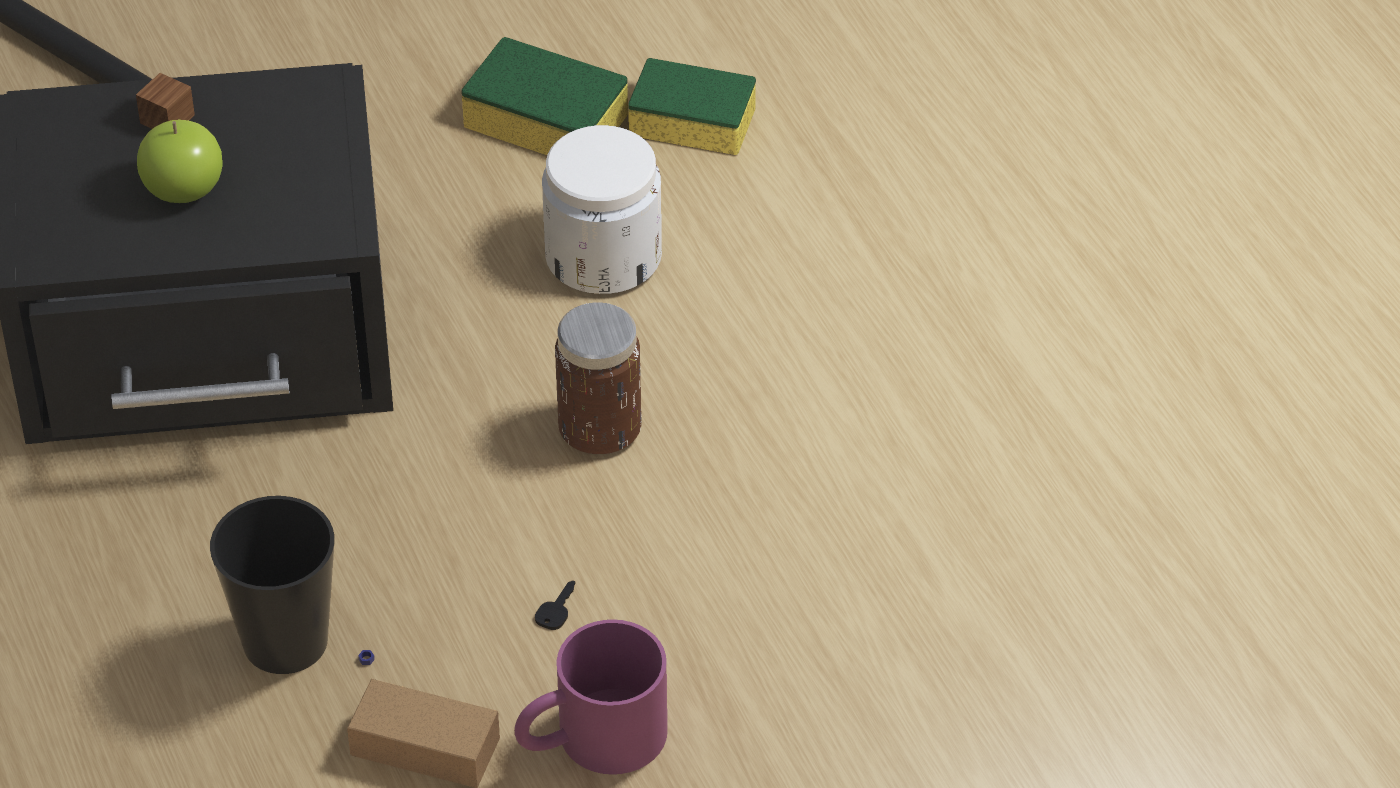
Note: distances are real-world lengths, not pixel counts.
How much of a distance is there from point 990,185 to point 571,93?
1.107 ft

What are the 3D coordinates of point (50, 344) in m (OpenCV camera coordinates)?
(-0.461, -0.035, 2.617)

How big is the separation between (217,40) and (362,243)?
18.05 inches

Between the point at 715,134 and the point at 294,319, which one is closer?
the point at 294,319

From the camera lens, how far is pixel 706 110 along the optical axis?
2.897 metres

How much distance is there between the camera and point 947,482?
2.677 meters

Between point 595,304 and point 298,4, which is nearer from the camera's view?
point 595,304

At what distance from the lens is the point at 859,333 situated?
2780 millimetres

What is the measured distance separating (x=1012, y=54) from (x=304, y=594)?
0.834 m

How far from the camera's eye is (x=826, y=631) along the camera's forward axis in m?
2.582

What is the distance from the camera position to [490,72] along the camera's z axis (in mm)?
2920

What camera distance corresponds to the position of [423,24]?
9.910 feet

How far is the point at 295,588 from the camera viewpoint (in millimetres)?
2477

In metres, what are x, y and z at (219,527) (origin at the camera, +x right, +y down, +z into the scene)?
(-0.327, 0.091, 2.509)

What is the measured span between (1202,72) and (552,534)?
2.329 ft

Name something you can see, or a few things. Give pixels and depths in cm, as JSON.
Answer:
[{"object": "sponge", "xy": [692, 106], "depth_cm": 290.0}, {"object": "jar", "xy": [598, 378], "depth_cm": 263.0}]

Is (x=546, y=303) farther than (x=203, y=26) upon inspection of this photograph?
No

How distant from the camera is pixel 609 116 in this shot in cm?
290.6
